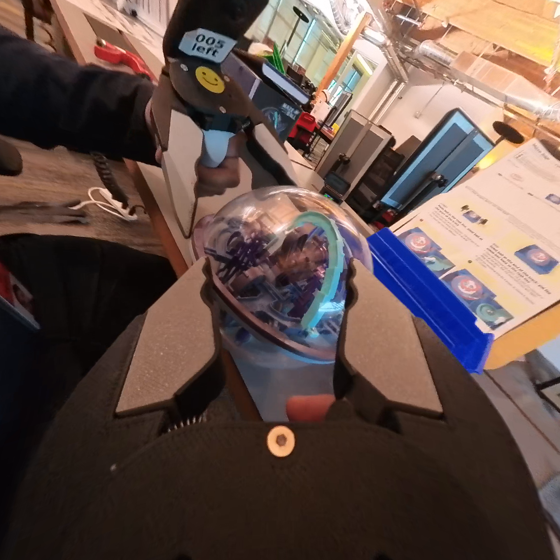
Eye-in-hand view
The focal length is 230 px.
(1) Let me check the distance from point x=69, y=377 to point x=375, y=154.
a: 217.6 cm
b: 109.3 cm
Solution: b
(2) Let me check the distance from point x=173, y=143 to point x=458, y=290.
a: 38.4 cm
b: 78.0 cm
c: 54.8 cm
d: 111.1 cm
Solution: c
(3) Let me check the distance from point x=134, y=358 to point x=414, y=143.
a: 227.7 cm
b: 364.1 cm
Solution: b
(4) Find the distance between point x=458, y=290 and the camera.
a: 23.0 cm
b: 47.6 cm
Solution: b
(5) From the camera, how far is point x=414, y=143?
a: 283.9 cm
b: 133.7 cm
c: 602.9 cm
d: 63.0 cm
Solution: a
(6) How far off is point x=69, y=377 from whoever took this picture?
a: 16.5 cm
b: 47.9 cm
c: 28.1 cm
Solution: c
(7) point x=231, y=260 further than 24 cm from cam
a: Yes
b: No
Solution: b
